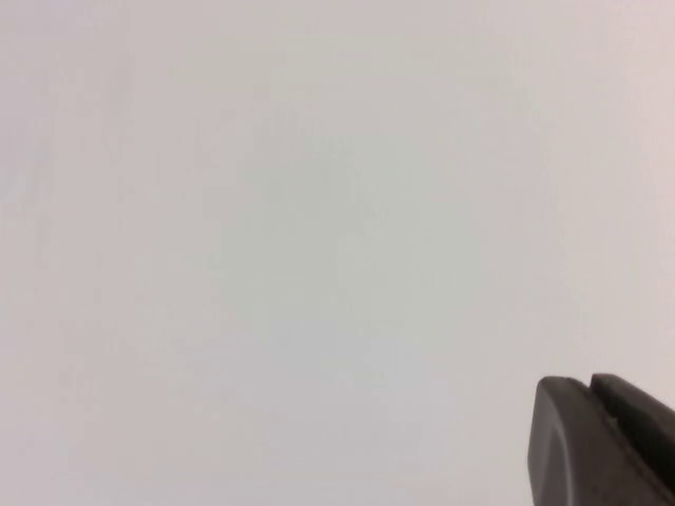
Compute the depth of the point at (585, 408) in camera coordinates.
9.6 centimeters
